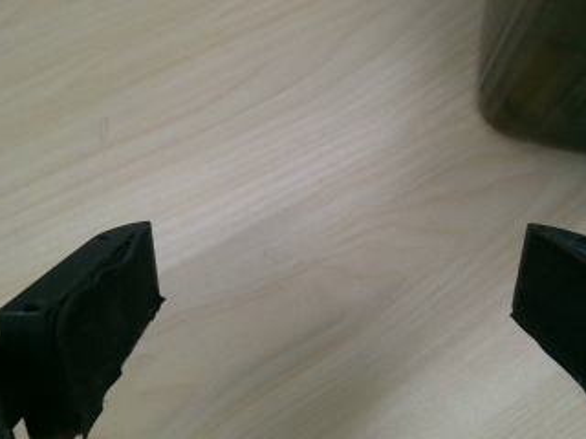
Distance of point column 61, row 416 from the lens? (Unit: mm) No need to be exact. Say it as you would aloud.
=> sixty-three millimetres
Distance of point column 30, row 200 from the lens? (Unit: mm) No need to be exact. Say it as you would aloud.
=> two hundred six millimetres
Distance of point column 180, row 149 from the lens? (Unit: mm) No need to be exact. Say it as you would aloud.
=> two hundred twelve millimetres
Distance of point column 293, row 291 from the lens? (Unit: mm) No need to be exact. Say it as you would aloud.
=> one hundred eighty-five millimetres
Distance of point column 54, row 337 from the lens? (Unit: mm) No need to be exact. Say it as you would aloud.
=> sixty-one millimetres
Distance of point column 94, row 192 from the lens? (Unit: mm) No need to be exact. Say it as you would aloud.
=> two hundred six millimetres
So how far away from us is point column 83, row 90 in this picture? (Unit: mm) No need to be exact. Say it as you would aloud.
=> two hundred twenty-eight millimetres
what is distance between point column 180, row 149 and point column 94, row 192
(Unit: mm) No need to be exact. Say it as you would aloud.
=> forty-nine millimetres
